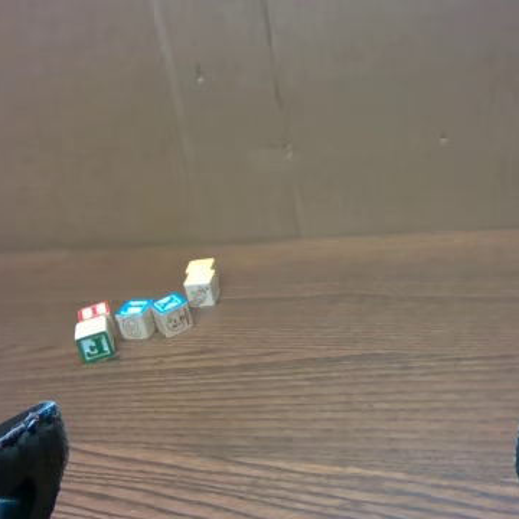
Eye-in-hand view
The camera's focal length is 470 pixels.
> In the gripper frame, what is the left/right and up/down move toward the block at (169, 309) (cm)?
Left: 12.1cm, down: 17.0cm
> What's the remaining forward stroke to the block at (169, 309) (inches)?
13.1in
